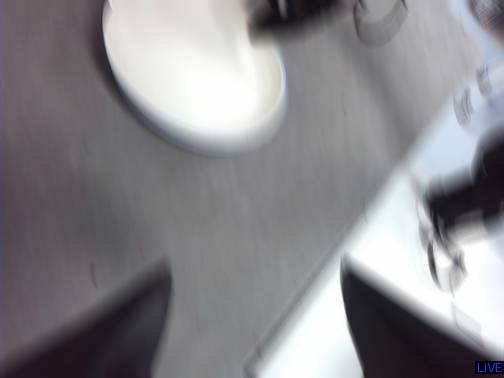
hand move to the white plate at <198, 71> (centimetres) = 7.1 to the left, 5.4 up, 33.6 forward
